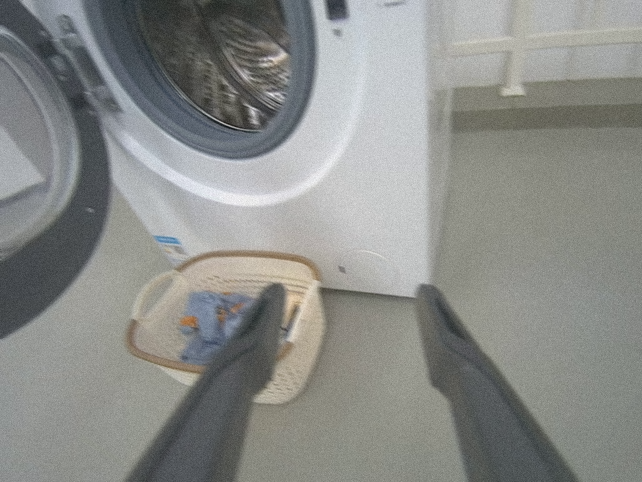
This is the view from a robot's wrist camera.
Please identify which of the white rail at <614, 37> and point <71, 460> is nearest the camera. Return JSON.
{"answer": "point <71, 460>"}
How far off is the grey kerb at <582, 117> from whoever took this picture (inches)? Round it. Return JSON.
{"answer_in": 35}
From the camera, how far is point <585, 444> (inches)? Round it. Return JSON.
{"answer_in": 14}
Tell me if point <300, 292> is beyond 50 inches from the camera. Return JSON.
{"answer": false}
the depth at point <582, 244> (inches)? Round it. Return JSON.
{"answer_in": 23}
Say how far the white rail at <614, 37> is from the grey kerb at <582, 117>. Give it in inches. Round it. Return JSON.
{"answer_in": 9}
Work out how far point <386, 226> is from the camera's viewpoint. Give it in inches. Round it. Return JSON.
{"answer_in": 19}
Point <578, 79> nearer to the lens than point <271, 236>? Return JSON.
{"answer": false}
